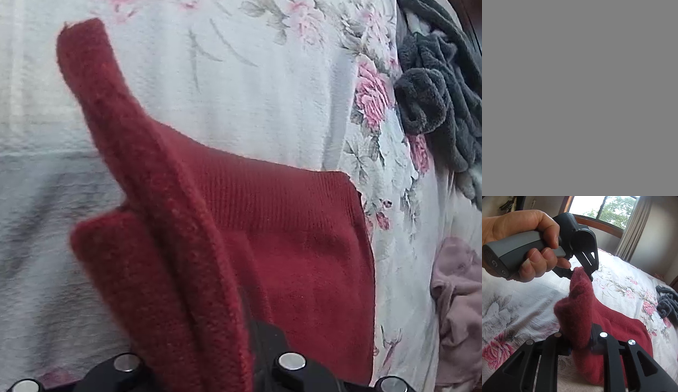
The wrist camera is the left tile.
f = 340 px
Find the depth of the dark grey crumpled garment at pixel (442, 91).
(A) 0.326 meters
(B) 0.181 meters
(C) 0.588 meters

(C)

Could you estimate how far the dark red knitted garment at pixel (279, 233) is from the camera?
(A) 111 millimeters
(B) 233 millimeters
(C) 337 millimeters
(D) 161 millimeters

(C)

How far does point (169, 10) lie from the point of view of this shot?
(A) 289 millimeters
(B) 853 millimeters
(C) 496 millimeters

(A)

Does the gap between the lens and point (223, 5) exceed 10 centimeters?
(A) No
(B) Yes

(B)

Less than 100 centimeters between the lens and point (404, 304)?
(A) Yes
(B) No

(A)

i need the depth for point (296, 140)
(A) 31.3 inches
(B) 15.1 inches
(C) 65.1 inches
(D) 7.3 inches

(B)

